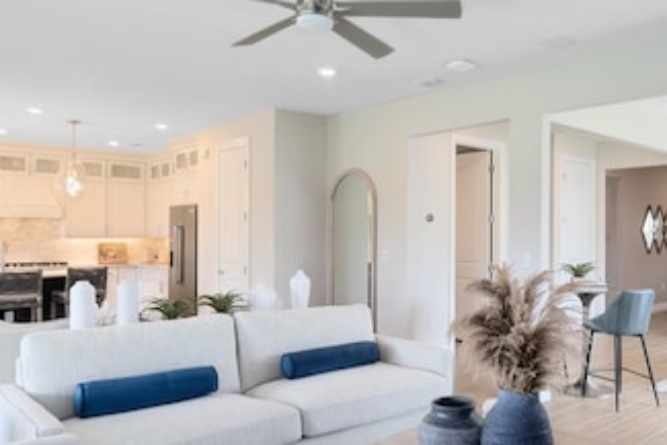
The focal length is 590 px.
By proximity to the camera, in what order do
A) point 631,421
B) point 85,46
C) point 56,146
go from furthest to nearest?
point 56,146, point 85,46, point 631,421

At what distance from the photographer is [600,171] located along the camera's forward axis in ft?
25.2

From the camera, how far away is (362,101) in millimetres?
6266

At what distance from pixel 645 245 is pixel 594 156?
2924 millimetres

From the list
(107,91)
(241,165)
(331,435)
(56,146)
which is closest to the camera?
(331,435)

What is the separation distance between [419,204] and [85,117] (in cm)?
412

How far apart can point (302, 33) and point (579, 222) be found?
15.9 feet

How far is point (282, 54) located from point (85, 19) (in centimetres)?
133

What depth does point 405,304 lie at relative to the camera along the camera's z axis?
6.27 meters

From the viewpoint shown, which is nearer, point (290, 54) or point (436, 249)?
point (290, 54)

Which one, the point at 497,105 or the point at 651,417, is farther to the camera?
the point at 497,105

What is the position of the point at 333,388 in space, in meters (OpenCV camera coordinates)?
(0.02, 0.93, 3.30)

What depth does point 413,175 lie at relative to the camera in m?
6.08

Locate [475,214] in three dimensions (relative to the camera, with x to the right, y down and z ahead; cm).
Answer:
(181, -10, 719)

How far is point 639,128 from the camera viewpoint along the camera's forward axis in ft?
19.7

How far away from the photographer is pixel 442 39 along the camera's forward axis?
4.18 m

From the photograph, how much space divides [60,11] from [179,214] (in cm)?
528

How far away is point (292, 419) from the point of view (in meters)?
2.98

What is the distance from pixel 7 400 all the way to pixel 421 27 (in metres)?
3.13

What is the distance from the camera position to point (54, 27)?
426cm

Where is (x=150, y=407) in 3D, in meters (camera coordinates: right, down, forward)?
(-0.87, 0.91, 3.03)

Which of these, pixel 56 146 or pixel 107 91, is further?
pixel 56 146

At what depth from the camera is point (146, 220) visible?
10.6m
